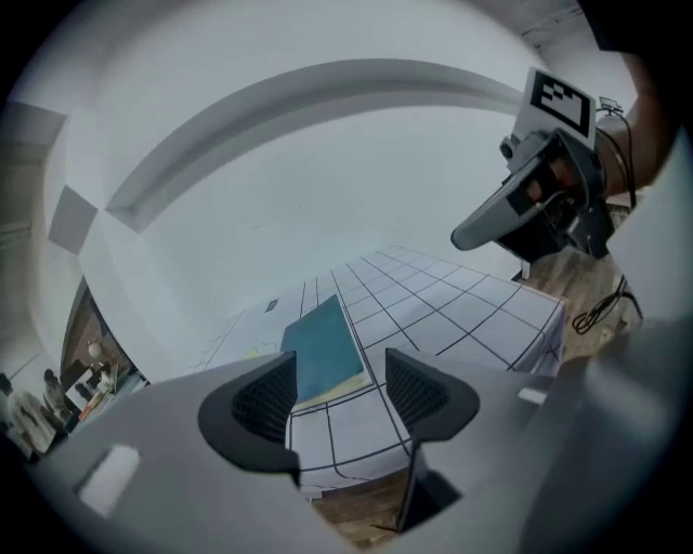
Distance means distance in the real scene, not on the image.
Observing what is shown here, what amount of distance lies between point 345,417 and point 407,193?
2.469 feet

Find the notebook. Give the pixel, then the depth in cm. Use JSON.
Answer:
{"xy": [322, 350], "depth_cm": 21.8}

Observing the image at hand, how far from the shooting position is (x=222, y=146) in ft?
1.449

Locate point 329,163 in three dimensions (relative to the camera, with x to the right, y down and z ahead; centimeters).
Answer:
(-6.2, -42.3, 54.9)

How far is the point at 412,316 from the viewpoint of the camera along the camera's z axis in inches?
9.53

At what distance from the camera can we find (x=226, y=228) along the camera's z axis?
535 mm

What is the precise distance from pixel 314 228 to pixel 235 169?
0.389 meters

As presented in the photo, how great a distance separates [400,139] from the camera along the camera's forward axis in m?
0.563

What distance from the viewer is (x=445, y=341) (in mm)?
175

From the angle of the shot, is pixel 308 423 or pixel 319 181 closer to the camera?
pixel 308 423

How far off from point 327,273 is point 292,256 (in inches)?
5.90

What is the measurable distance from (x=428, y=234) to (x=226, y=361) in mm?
873

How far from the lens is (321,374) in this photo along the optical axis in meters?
0.180

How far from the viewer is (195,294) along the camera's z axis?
0.567m

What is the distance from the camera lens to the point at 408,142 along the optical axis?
0.573 metres

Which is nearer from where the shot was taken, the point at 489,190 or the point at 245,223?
the point at 245,223

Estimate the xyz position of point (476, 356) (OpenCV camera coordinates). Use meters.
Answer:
(0.140, 0.087, 0.136)

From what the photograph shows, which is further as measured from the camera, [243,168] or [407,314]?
[243,168]
